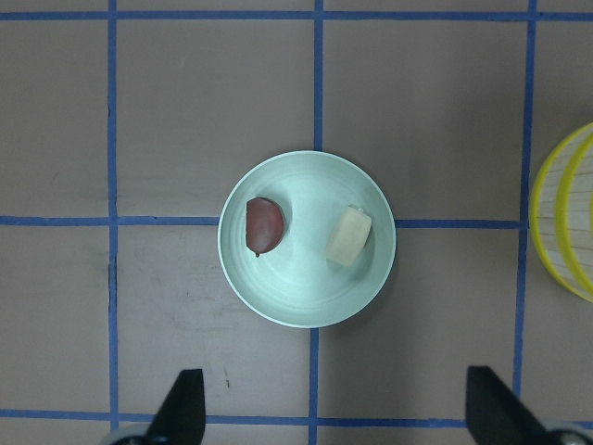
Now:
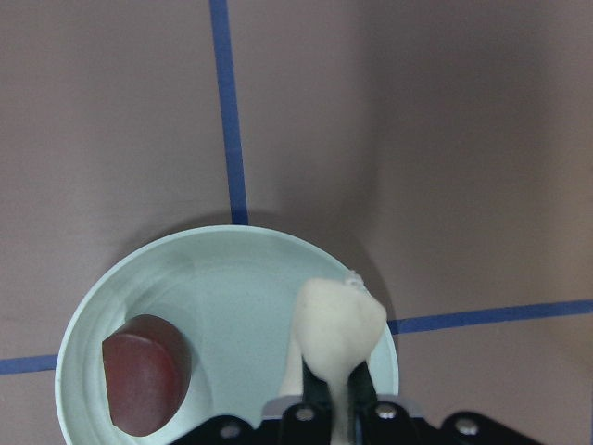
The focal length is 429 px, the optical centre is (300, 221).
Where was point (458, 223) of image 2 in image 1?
[437, 167]
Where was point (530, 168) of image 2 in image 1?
[480, 140]
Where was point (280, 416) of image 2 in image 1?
on the gripper
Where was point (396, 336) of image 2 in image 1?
[397, 228]
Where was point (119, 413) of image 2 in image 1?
[250, 238]
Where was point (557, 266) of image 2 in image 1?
[495, 198]
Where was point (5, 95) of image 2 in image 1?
[210, 81]
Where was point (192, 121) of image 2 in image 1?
[299, 101]
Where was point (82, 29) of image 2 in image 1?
[252, 52]
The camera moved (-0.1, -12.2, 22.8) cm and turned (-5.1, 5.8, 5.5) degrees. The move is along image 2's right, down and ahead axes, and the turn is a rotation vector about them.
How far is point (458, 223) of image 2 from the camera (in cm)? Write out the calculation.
In image 1: (437, 167)
Lens distortion: small
Without the rotation = (437, 167) rotated by (5.1, -5.8, -5.5) degrees = (385, 119)
Parallax in y = 119 - 223 = -104 px
Pixels from centre = 119 - 221 = -102 px
Depth = (focal length × move down - pixels from centre × move ahead) / parallax = (429 × (-12.2) - (-102) × 22.8) / (-104) = (-5233.8 - (-2325.6)) / (-104) = -2908.2 / (-104) = 28.0 cm
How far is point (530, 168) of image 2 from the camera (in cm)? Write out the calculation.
In image 1: (480, 140)
Lens distortion: small
Without the rotation = (480, 140) rotated by (5.1, -5.8, -5.5) degrees = (424, 89)
Parallax in x = 424 - 530 = -106 px
Pixels from centre = 424 - 300 = 124 px
Depth = (focal length × move right - pixels from centre × move ahead) / parallax = (429 × (-0.1) - 124 × 22.8) / (-106) = (-42.9 - 2827.2) / (-106) = -2870.1 / (-106) = 27.1 cm
